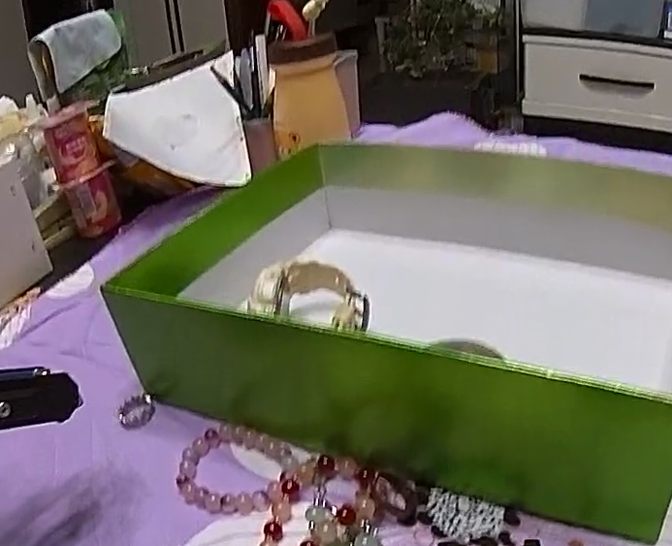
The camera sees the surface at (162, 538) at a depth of 23.9 cm.
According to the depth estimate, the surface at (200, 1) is 269.1 cm from the camera.
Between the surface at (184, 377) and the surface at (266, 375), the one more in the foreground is the surface at (266, 375).
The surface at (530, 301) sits 33.9 cm from the camera.
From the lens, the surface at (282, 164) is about 40.8 cm away.
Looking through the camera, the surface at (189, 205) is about 58.0 cm away.
